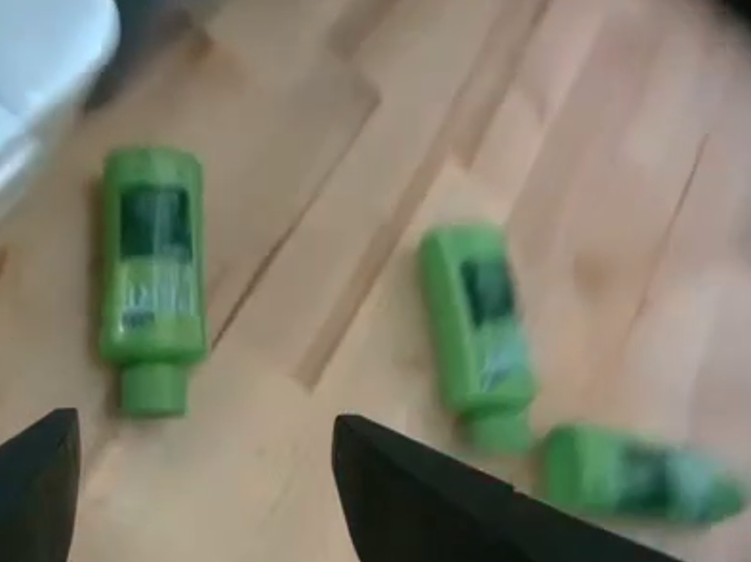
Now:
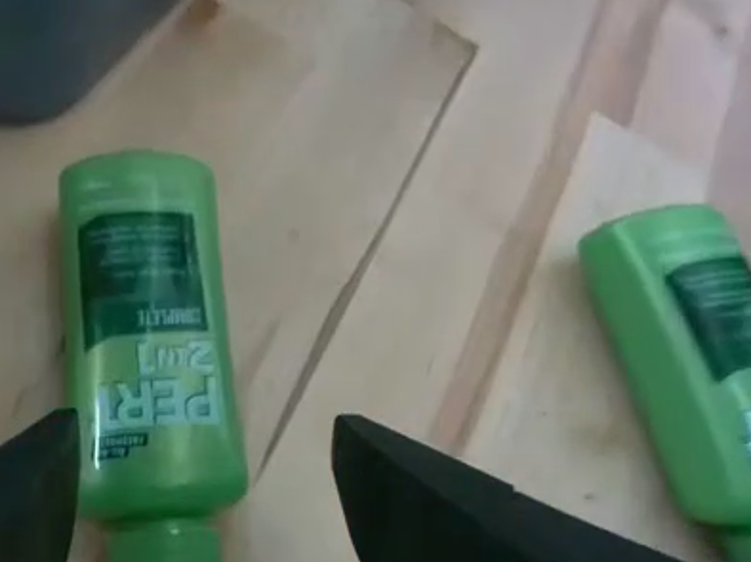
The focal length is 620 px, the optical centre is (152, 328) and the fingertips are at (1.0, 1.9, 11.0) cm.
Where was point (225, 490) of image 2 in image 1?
[192, 353]
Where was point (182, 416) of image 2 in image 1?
[173, 308]
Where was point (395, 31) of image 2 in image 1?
[329, 79]
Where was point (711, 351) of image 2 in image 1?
[478, 314]
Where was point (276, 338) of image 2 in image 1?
[228, 274]
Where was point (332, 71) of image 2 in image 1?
[284, 102]
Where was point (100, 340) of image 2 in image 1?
[129, 258]
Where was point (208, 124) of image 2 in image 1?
[198, 127]
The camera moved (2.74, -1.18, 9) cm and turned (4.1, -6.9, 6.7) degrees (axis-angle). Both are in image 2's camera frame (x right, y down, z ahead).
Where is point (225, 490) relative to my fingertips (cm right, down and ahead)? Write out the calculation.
Same point in image 1: (192, 353)
Lens distortion: small
With the camera's turn undone = (192, 353) rotated by (-4.1, 6.9, -6.7) degrees = (274, 389)
Parallax in y = 389 - 490 = -101 px
Pixels from centre = 389 - 328 = 61 px
Depth = (focal length * move down - pixels from centre * move ahead) / parallax = (620 * (-1.18) - 61 * 9) / (-101) = (-731.6 - 549) / (-101) = -1280.6 / (-101) = 12.7 cm
Right of the camera = (x - centre x) * depth / focal length = (225 - 152) * 12.7 / 620 = 1.5 cm
Down from the camera = (y - centre y) * depth / focal length = (490 - 328) * 12.7 / 620 = 3.3 cm
From the fingertips = (right, down, depth) - fingertips = (1.5, 3.3, 12.7) - (1.0, 1.9, 11.0) = (0.5, 1.4, 1.7) cm
Would closing now pinch that exact spot? no
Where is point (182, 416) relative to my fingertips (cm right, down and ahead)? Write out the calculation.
Same point in image 1: (173, 308)
Lens distortion: small
With the camera's turn undone = (173, 308) rotated by (-4.1, 6.9, -6.7) degrees = (248, 346)
Parallax in y = 346 - 416 = -70 px
Pixels from centre = 346 - 328 = 18 px
Depth = (focal length * move down - pixels from centre * move ahead) / parallax = (620 * (-1.18) - 18 * 9) / (-70) = (-731.6 - 162) / (-70) = -893.6 / (-70) = 12.8 cm
Right of the camera = (x - centre x) * depth / focal length = (182 - 152) * 12.8 / 620 = 0.6 cm
Down from the camera = (y - centre y) * depth / focal length = (416 - 328) * 12.8 / 620 = 1.8 cm
From the fingertips = (right, down, depth) - fingertips = (0.6, 1.8, 12.8) - (1.0, 1.9, 11.0) = (-0.4, -0.1, 1.8) cm
Would closing now pinch that exact spot? no
